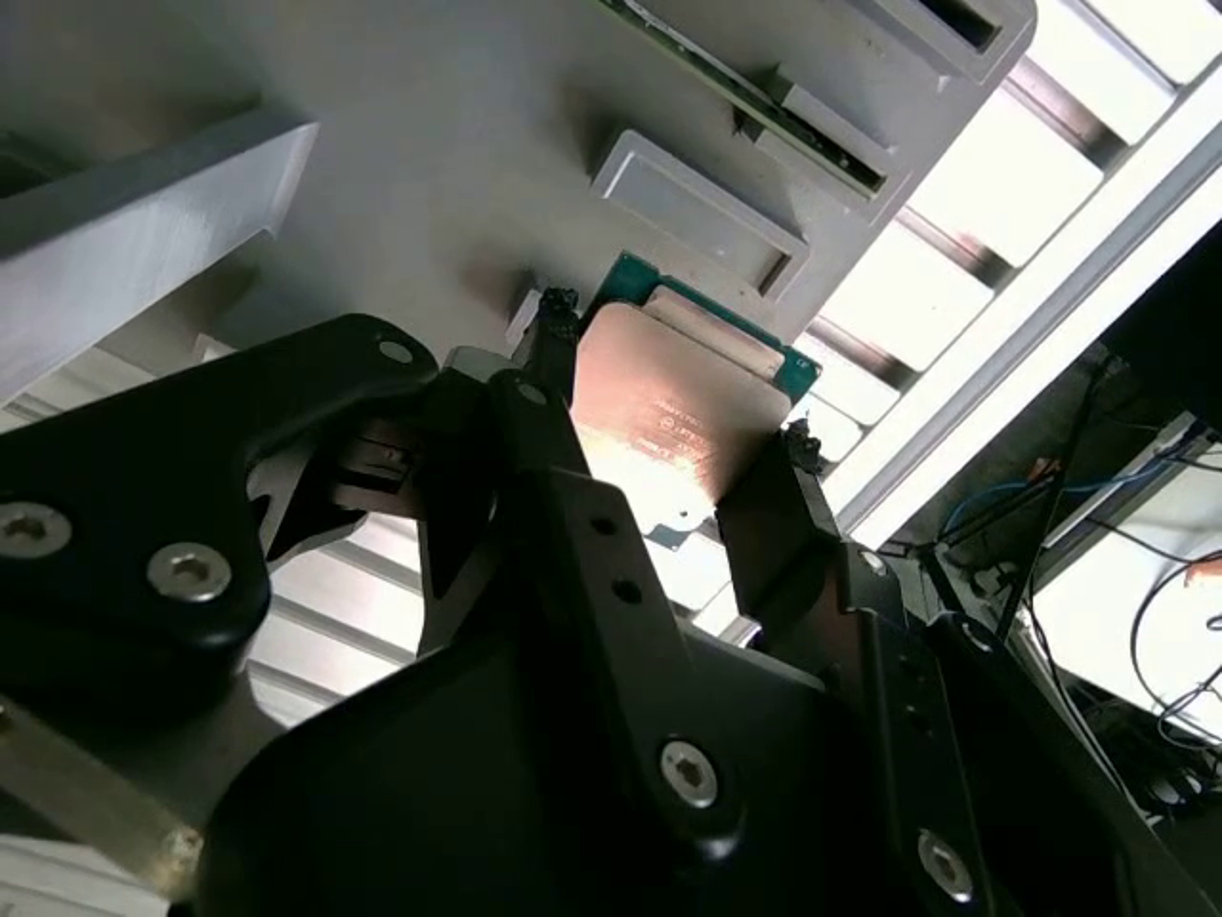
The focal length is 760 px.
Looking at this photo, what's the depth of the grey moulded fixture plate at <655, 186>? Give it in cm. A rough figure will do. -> 19 centimeters
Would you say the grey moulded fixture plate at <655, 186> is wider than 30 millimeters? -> No
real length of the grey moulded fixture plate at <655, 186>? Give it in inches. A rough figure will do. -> 2 inches
